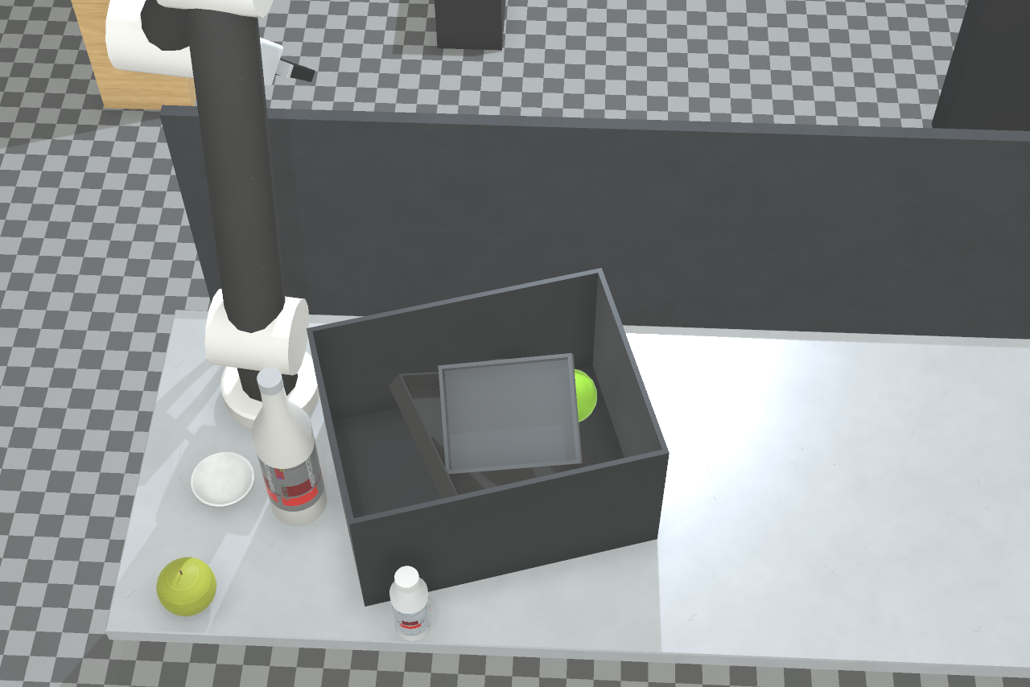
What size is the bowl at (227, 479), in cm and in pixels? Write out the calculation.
Physical span: about 8.6 cm
Edges: (191, 479), (253, 479)
Span in pixels = 253 - 191 = 62 px
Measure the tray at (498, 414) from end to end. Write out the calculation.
Physical span: about 17.4 cm
Edges: (442, 419), (577, 408)
Span in pixels = sqrt((577 - 442)^2 + (419 - 408)^2) = 135 px
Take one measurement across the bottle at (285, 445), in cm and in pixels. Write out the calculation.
Physical span: about 7.5 cm
Edges: (256, 453), (314, 439)
Span in pixels = sqrt((314 - 256)^2 + (453 - 439)^2) = 60 px
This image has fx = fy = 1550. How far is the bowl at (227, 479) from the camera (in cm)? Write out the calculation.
Depth = focal length * physical span / span in pixels = 1550 * 8.6 / 62 = 215.0 cm
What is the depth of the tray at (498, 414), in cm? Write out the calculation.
Depth = focal length * physical span / span in pixels = 1550 * 17.4 / 135 = 199.8 cm
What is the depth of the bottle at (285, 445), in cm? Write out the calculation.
Depth = focal length * physical span / span in pixels = 1550 * 7.5 / 60 = 193.8 cm
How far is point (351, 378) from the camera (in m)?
2.13
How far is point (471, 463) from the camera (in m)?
1.97
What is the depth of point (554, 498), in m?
1.93
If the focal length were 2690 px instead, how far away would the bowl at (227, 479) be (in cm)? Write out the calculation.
Depth = focal length * physical span / span in pixels = 2690 * 8.6 / 62 = 373.1 cm
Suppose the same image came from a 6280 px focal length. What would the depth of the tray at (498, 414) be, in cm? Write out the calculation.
Depth = focal length * physical span / span in pixels = 6280 * 17.4 / 135 = 809.4 cm
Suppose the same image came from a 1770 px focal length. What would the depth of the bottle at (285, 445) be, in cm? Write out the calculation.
Depth = focal length * physical span / span in pixels = 1770 * 7.5 / 60 = 221.2 cm
